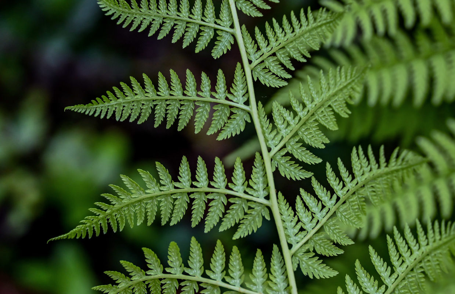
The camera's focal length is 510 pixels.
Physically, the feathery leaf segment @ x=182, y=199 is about 105 millimeters in length.
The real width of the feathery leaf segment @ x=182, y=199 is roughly 33 millimeters.
